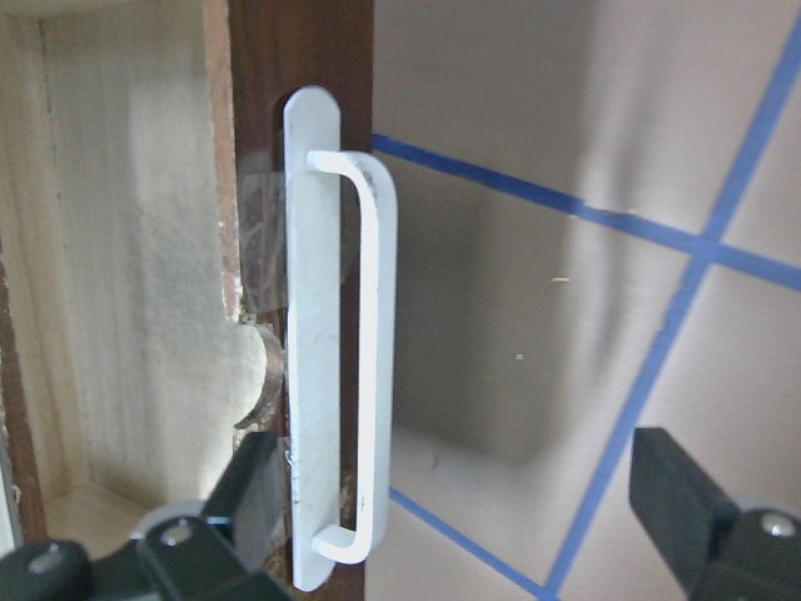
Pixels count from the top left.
required vertical fingertip shift to the long white bar handle near x=316, y=159, wrist frame - Up by 8 cm
gripper lateral delta to the long white bar handle near x=316, y=159 - Left by 4 cm
lens-to-long white bar handle near x=316, y=159 distance - 19 cm
